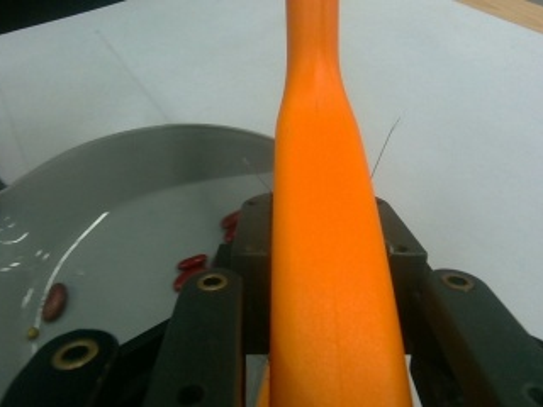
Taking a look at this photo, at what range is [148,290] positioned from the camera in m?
0.175

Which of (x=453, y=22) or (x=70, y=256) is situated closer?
(x=70, y=256)

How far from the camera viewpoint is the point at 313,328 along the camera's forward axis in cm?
6.6

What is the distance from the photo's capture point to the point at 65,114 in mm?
270

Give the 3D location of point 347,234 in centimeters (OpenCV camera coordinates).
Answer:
(1.6, 0.7, 7.7)

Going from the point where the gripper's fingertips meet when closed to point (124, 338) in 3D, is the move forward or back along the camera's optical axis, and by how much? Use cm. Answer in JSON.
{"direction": "forward", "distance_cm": 4.9}

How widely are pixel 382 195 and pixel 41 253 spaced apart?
0.597 ft

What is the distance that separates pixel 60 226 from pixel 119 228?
0.030 m

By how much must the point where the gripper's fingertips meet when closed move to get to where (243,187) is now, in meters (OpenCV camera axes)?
(-0.027, -0.016, 0.101)

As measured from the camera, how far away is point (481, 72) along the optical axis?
271 millimetres

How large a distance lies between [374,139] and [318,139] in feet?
0.493

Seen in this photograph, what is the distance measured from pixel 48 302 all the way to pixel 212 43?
24.6 centimetres

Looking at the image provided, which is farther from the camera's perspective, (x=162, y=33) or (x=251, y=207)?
(x=162, y=33)

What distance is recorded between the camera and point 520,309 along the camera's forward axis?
0.156 metres

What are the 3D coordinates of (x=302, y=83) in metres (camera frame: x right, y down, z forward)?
(0.009, -0.034, 0.103)

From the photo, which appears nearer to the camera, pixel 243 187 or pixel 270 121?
pixel 243 187

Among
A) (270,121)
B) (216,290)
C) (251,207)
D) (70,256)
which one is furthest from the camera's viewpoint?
(270,121)

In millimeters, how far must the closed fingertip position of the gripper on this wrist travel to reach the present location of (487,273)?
108

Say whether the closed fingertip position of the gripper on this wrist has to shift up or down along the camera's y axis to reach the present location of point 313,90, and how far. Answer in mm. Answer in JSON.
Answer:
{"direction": "up", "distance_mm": 37}

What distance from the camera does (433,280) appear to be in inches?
2.80

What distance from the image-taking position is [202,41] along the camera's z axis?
1.067ft

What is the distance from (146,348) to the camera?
0.067 meters

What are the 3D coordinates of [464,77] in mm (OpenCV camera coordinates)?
(143, -94, 269)

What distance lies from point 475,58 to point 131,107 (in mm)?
266

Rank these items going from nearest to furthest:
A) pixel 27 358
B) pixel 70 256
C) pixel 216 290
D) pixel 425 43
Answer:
pixel 216 290, pixel 27 358, pixel 70 256, pixel 425 43

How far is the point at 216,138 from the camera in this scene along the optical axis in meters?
0.209

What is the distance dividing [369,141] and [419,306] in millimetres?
170
